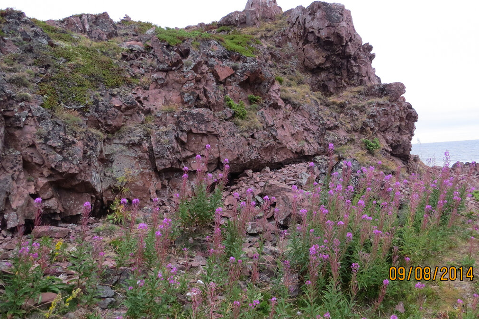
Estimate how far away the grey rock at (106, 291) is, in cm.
388.5
